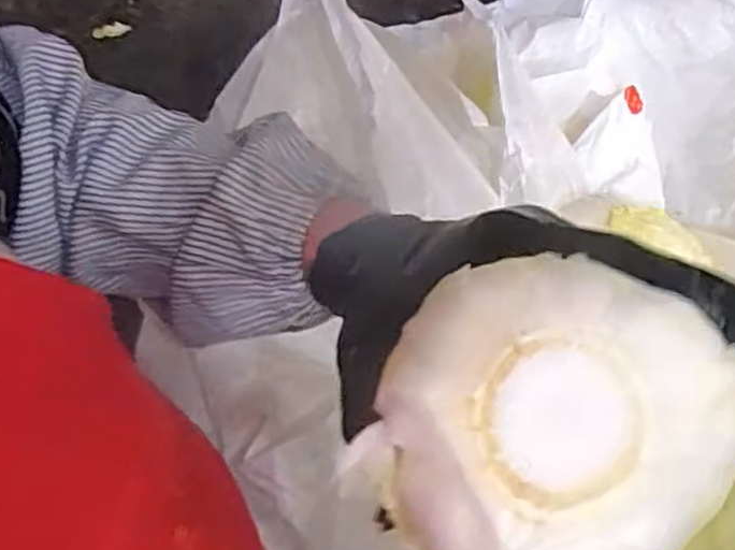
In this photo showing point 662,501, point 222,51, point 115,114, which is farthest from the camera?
point 222,51

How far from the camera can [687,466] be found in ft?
0.675

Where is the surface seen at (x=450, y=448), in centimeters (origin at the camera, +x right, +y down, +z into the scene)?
(2.2, 4.3, 21.4)

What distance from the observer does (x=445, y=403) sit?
0.714 feet

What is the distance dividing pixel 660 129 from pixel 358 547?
0.381m

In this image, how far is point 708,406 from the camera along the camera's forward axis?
0.207 metres

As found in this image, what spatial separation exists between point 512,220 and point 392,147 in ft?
0.703

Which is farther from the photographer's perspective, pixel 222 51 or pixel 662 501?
pixel 222 51

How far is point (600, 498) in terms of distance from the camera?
20.6 centimetres

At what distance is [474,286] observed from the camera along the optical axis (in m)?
0.233

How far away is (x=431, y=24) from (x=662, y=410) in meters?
0.546

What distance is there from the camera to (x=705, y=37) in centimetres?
60.8

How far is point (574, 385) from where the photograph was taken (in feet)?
0.695

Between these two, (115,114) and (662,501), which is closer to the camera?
(662,501)

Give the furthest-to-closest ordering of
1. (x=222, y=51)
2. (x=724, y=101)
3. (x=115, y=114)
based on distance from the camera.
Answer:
(x=222, y=51)
(x=724, y=101)
(x=115, y=114)

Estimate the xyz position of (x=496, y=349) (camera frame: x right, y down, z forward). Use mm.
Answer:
(35, 19, 219)

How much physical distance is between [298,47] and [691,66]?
30.8cm

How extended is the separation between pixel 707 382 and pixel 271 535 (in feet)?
0.880

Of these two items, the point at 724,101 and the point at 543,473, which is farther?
the point at 724,101

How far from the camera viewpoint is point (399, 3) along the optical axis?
73.6cm

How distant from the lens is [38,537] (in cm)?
24.1

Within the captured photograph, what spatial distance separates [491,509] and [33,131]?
10.68 inches

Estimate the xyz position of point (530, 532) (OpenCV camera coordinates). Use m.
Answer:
(0.041, 0.062, 0.208)
